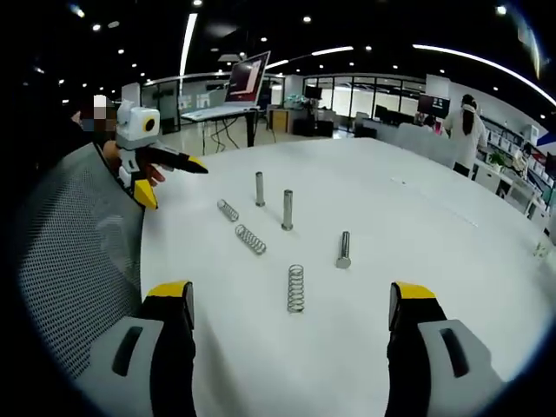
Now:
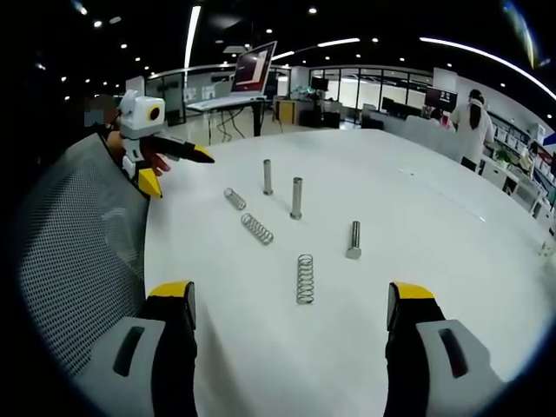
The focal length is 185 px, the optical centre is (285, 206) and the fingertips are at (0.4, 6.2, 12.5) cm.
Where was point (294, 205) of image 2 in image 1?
[286, 216]
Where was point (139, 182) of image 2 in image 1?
[135, 193]
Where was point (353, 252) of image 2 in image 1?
[342, 262]
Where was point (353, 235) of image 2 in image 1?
[343, 245]
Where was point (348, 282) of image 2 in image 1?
[338, 291]
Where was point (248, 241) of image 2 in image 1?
[242, 252]
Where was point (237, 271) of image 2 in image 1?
[231, 280]
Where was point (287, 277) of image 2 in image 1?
[278, 287]
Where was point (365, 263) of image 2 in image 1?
[355, 273]
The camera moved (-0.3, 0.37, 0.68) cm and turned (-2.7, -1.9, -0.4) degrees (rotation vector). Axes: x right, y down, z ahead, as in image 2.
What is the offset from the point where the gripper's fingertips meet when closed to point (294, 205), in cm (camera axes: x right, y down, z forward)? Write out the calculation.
Same point in image 1: (286, 216)
Lens distortion: small
With the camera's turn undone = (286, 216) rotated by (2.7, 1.9, 0.4) degrees = (292, 207)
Shift in x = 292 - 294 = -2 px, too small to triangulate
Depth: about 24.8 cm
Right of the camera = (x - centre x) * depth / focal length = (294 - 285) * 24.8 / 185 = 1.2 cm
Down from the camera = (y - centre y) * depth / focal length = (205 - 206) * 24.8 / 185 = -0.1 cm
Offset = (right, down, depth) - fingertips = (1.2, -0.1, 24.8) - (0.4, 6.2, 12.5) = (0.8, -6.3, 12.3) cm
If I closed now, would that point be between the fingertips? no
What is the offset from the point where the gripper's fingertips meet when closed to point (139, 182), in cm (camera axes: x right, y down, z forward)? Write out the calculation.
Same point in image 1: (135, 193)
Lens distortion: too large to triangulate
Depth: about 18.8 cm
Right of the camera: about -19.4 cm
Down from the camera: about -3.1 cm
Offset = (right, down, depth) - fingertips = (-19.4, -3.1, 18.8) - (0.4, 6.2, 12.5) = (-19.8, -9.3, 6.3) cm
If I closed now, would that point be between the fingertips? no
